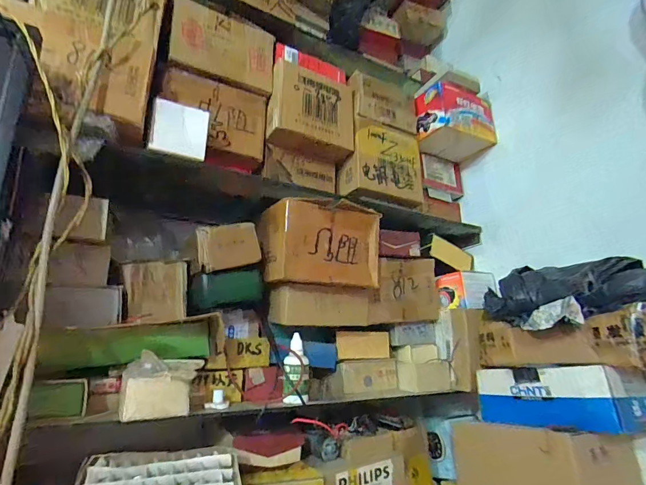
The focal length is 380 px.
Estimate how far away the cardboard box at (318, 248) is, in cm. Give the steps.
Edges: (258, 238), (379, 238)
Physical size: about 18.6 cm
Apparent size = 379 - 258 = 121 px
Distance = focal length * physical size / apparent size = 380 * 18.6 / 121 = 58.4 cm
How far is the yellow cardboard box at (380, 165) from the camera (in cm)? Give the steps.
Edges: (338, 170), (421, 170)
Physical size: about 15.0 cm
Apparent size = 421 - 338 = 83 px
Distance = focal length * physical size / apparent size = 380 * 15.0 / 83 = 68.7 cm
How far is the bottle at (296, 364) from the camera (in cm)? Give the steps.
Edges: (296, 331), (295, 405)
Physical size: about 10.1 cm
Apparent size = sqrt((296 - 295)^2 + (405 - 331)^2) = 74 px
Distance = focal length * physical size / apparent size = 380 * 10.1 / 74 = 51.9 cm
